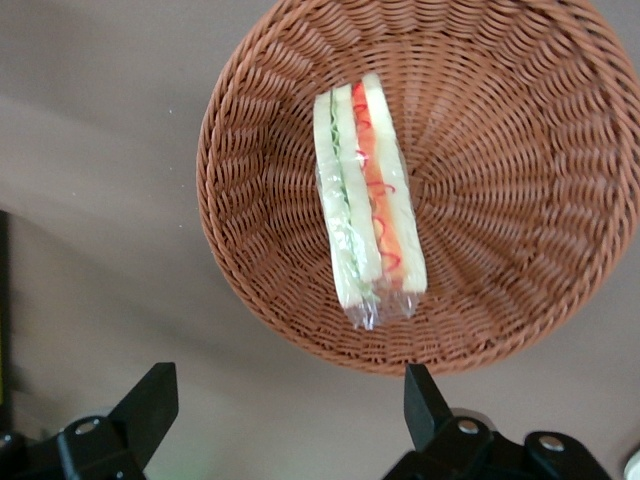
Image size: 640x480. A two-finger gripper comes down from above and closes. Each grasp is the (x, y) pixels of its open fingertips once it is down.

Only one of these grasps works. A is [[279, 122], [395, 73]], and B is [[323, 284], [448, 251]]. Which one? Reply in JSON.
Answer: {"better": "B", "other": "off_balance"}

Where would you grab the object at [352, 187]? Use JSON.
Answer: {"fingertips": [[308, 258], [444, 214]]}

